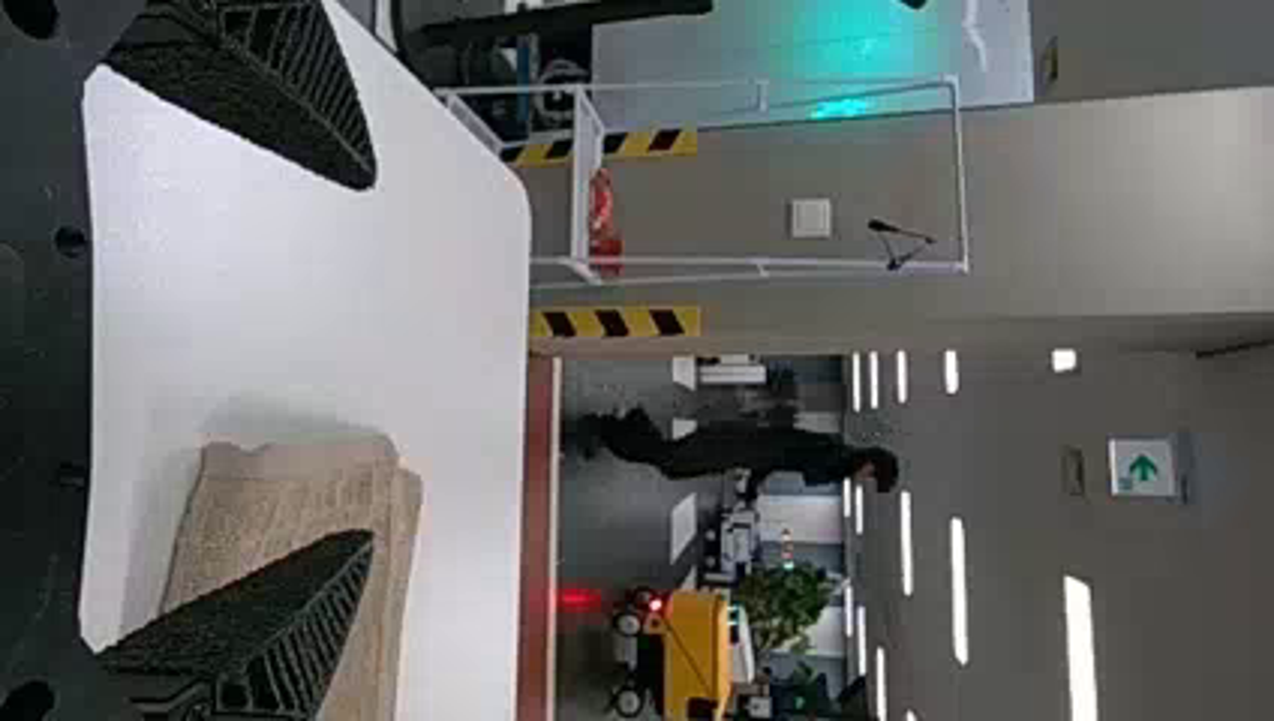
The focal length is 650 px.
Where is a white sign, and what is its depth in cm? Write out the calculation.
Position in the image: (1143, 458)
Edge pixels: (1144, 440), (1144, 494)
Size in the image = 494 - 440 = 54 px
Real size ≈ 22.2 cm
Distance from the camera = focal length × real size / size in the image = 650 × 22.2 / 54 = 267.2 cm
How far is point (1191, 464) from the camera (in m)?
2.621
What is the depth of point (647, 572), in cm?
548.8
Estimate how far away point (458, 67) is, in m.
2.260
